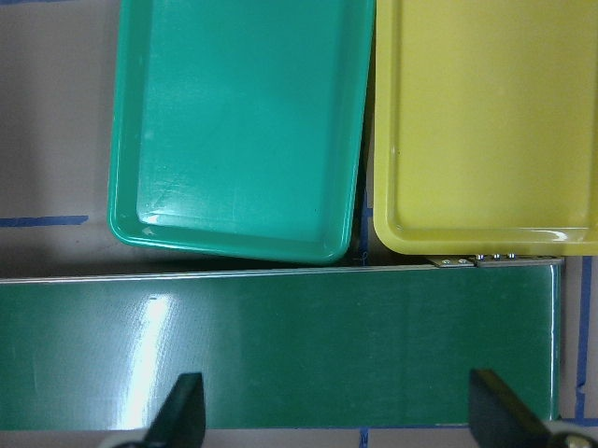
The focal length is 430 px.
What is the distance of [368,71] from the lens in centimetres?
43.5

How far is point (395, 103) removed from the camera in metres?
0.446

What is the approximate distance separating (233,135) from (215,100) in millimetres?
41

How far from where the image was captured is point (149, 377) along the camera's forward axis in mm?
417

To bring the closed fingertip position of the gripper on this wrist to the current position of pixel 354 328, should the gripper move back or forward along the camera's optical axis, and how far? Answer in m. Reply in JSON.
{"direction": "forward", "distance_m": 0.244}

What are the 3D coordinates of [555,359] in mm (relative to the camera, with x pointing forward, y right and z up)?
(400, 235, -126)

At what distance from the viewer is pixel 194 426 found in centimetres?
13.4

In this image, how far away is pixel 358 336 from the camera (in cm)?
40.5

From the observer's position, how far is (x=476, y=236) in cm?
44.6

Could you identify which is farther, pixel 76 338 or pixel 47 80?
pixel 47 80

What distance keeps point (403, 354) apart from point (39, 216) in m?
0.412

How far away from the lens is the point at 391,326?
0.402 metres

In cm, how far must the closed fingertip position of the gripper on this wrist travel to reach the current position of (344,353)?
25.6

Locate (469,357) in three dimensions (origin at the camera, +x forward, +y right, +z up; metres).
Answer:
(0.402, 0.156, -0.124)

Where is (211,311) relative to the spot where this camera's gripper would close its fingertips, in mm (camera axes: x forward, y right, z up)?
(248, -96, -24)

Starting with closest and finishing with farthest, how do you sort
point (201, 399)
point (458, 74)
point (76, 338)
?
point (201, 399) < point (76, 338) < point (458, 74)

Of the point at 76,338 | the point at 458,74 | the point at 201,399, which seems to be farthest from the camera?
the point at 458,74

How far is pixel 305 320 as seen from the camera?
0.405m

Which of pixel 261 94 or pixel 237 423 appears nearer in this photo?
pixel 237 423

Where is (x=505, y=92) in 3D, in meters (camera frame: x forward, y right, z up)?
(0.446, 0.211, 0.135)

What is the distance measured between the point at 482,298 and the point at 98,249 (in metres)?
0.400

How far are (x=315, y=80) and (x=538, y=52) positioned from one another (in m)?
0.229

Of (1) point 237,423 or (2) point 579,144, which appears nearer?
(1) point 237,423

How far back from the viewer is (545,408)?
0.402 m

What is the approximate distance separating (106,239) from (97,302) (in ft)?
0.298

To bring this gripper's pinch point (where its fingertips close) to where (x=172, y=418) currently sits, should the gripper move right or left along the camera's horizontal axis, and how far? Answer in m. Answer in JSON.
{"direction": "left", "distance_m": 0.046}

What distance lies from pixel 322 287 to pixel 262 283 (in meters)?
0.056
